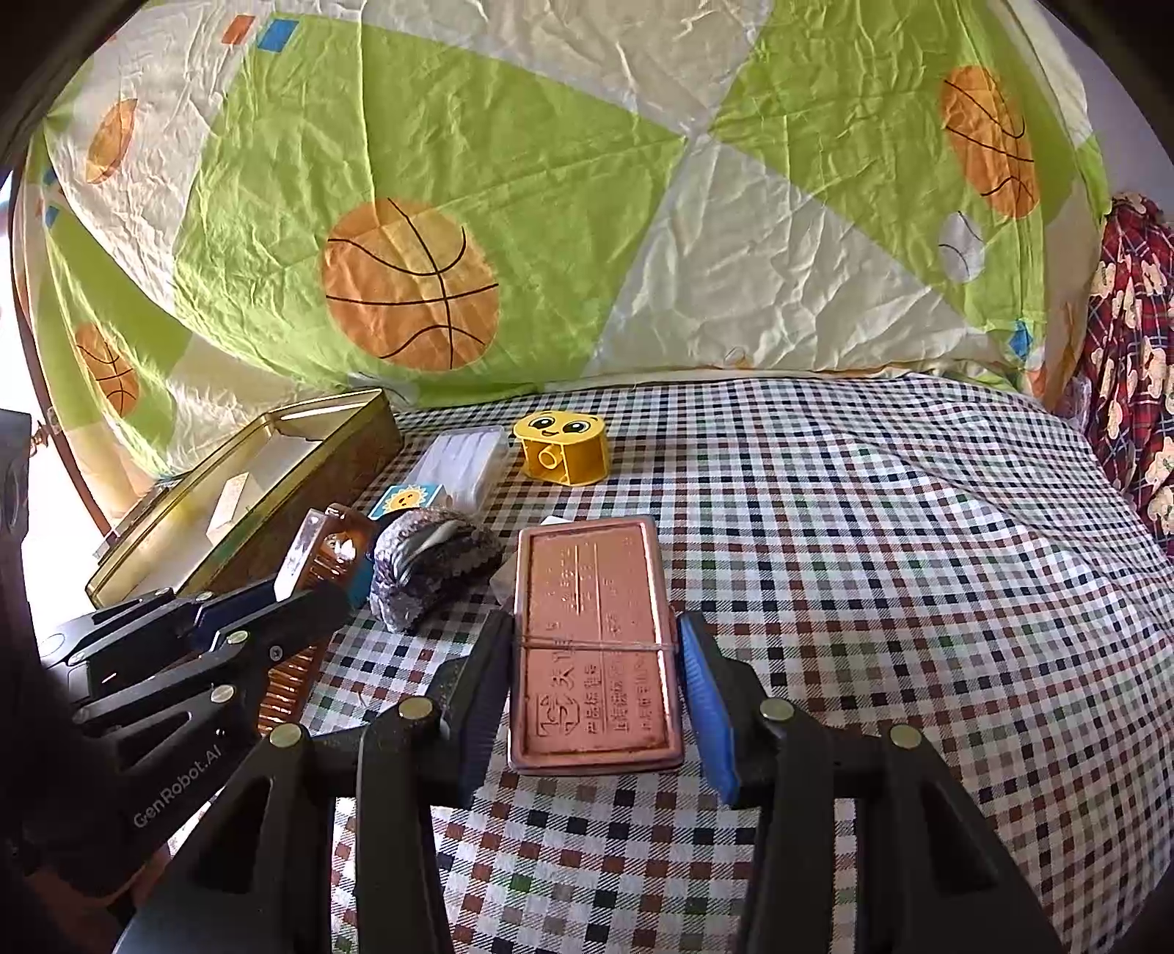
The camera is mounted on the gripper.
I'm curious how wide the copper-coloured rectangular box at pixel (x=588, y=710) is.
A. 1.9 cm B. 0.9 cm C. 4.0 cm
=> C
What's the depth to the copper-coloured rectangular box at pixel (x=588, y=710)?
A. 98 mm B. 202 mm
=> A
